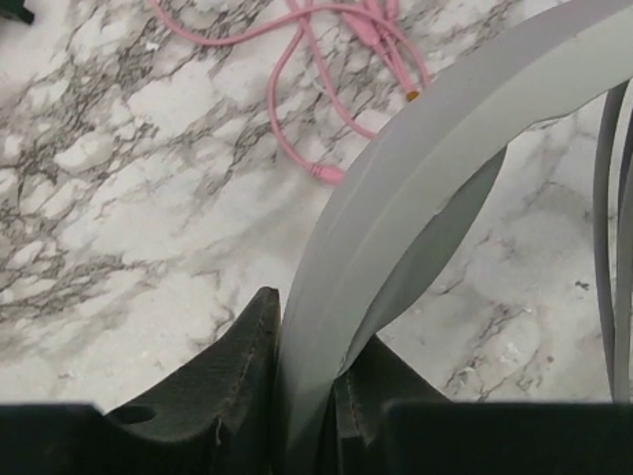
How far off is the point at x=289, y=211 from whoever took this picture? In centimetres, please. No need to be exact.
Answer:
The point at x=289, y=211 sits about 39 centimetres away.
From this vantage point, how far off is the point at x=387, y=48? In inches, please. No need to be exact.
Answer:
It's roughly 16 inches from the lens.
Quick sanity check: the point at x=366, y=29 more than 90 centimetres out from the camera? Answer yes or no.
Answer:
no
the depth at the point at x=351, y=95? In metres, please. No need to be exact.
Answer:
Looks like 0.40 metres.
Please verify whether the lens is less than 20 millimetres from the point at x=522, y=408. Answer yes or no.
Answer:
no
